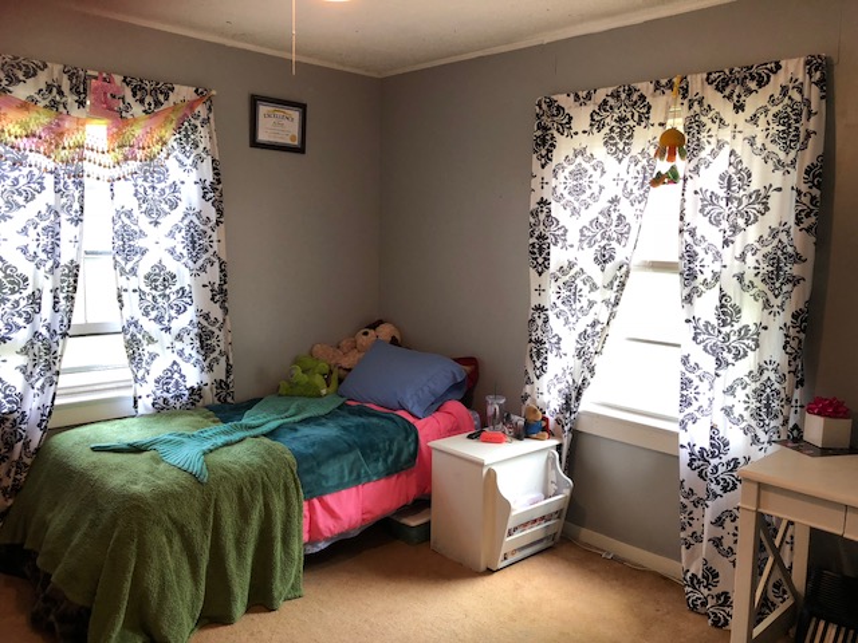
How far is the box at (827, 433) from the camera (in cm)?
247.5
